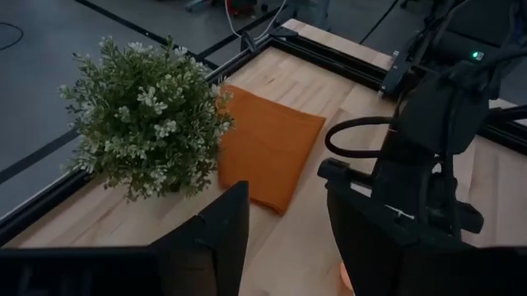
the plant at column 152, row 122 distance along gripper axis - 6.6 in.
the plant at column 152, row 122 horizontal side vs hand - Left.
